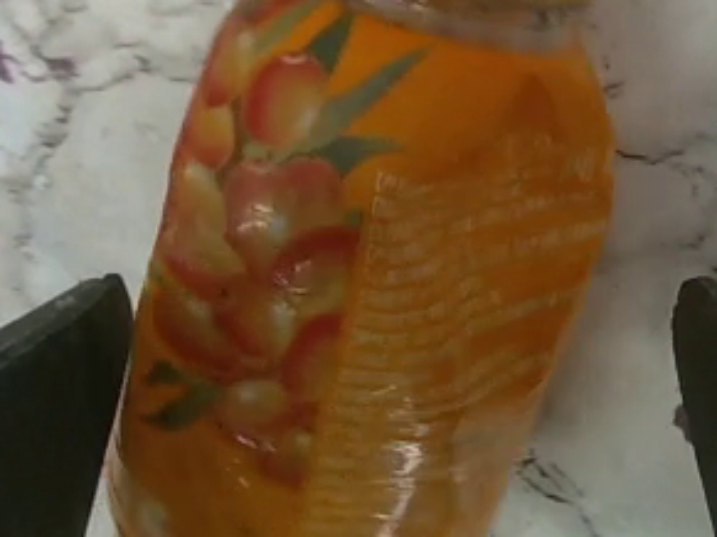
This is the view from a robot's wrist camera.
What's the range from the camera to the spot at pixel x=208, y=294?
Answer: Close to 11.8 cm.
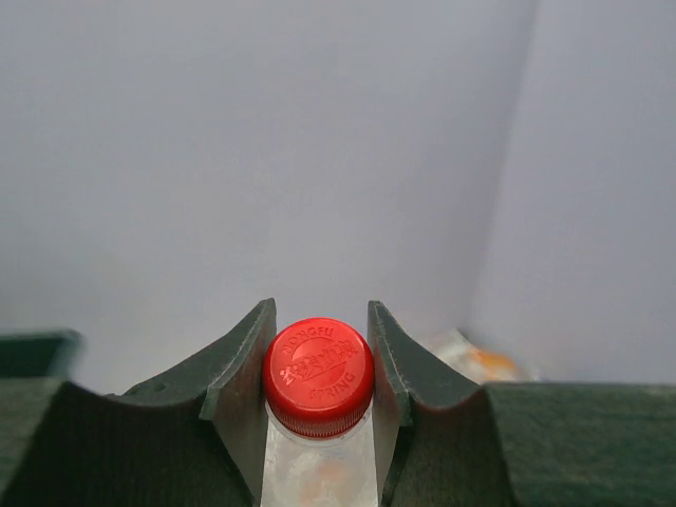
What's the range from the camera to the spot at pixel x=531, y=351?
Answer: Close to 89.3 cm.
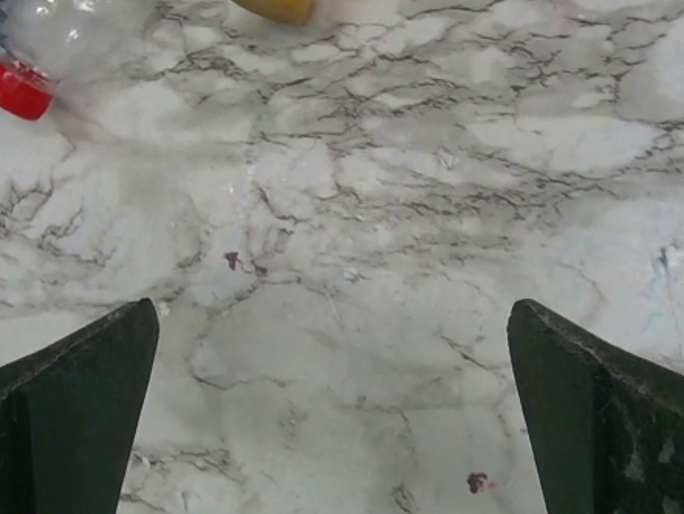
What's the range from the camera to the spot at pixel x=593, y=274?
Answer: Close to 25.0 cm.
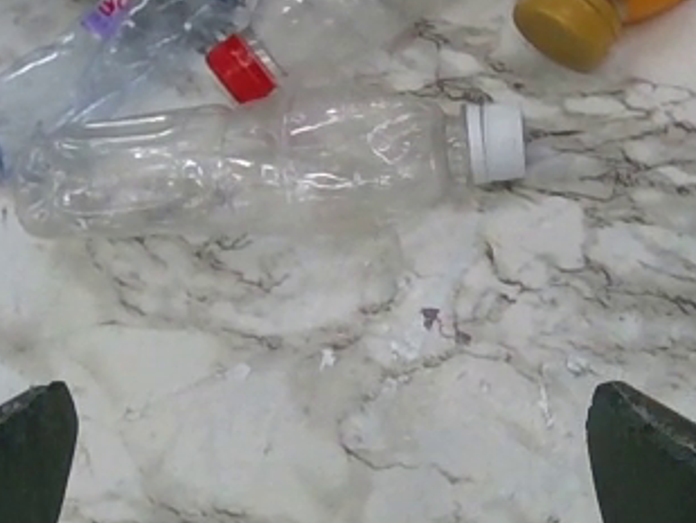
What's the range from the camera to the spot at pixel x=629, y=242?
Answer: Close to 33.2 cm.
